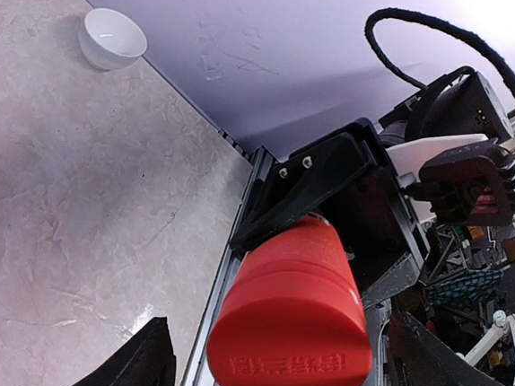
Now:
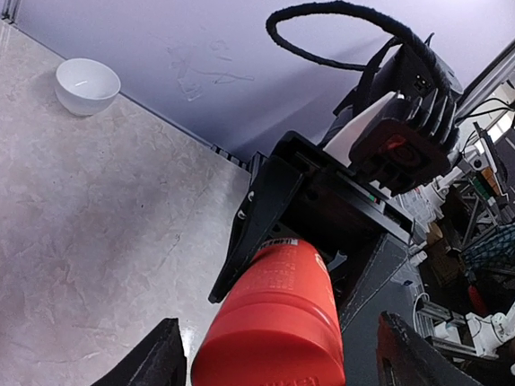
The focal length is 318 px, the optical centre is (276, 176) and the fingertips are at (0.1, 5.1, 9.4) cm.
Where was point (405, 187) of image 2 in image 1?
[453, 221]
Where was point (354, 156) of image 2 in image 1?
[424, 172]
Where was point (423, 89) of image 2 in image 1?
[481, 124]
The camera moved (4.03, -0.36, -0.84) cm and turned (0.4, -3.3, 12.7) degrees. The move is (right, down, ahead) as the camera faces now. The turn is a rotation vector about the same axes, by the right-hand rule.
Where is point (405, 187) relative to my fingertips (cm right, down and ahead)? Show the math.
Same point in image 1: (453, 221)
Lens distortion: too large to triangulate
Estimated depth ≈ 13.8 cm
Right of the camera ≈ 6.0 cm
Down from the camera ≈ 0.5 cm
From the fingertips = (right, down, depth) − fingertips = (6.0, 0.5, 13.8) − (0.1, 5.1, 9.4) = (5.9, -4.6, 4.4) cm
Would the fingertips close on that exact spot? no
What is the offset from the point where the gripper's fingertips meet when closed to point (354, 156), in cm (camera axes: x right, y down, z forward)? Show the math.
Same point in image 1: (424, 172)
Lens distortion: too large to triangulate
Estimated depth ≈ 14.6 cm
Right of the camera = (x − centre x) × depth / focal length = (354 − 276) × 14.6 / 318 = 3.6 cm
Down from the camera = (y − centre y) × depth / focal length = (156 − 176) × 14.6 / 318 = -0.9 cm
From the fingertips = (right, down, depth) − fingertips = (3.6, -0.9, 14.6) − (0.1, 5.1, 9.4) = (3.5, -6.0, 5.2) cm
Would the fingertips close on that exact spot? no
